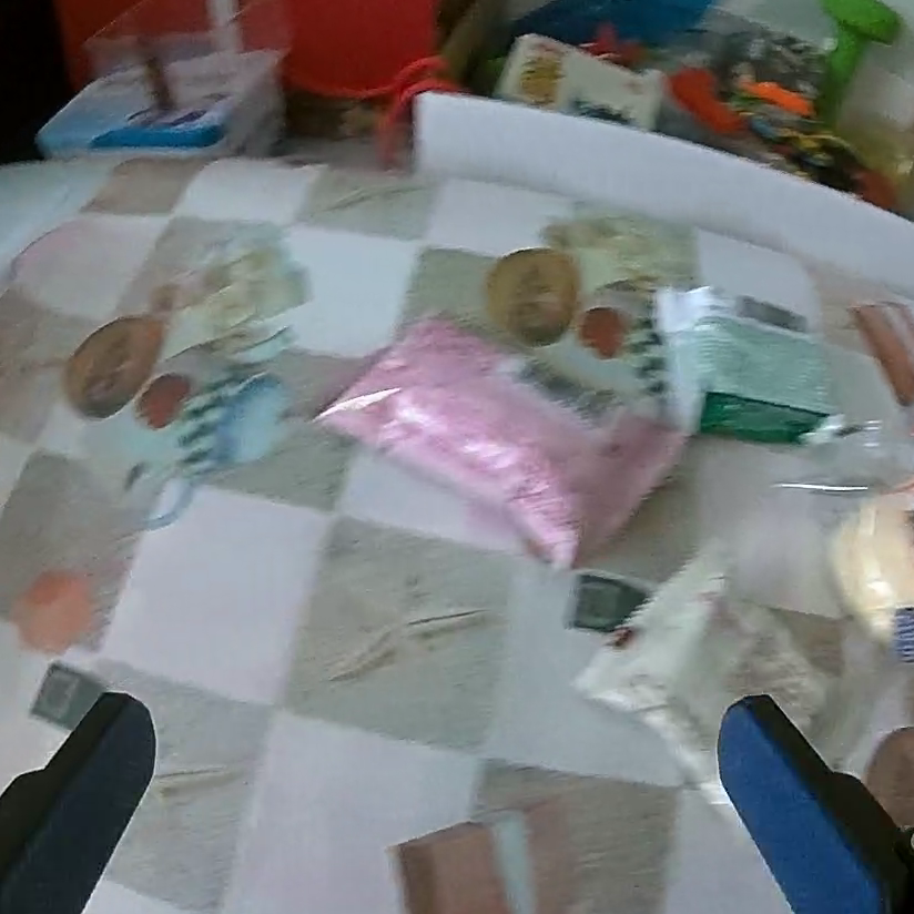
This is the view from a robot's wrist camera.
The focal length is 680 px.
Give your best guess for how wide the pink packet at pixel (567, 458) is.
About 4.7cm.
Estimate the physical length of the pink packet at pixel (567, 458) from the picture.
About 9.5cm.
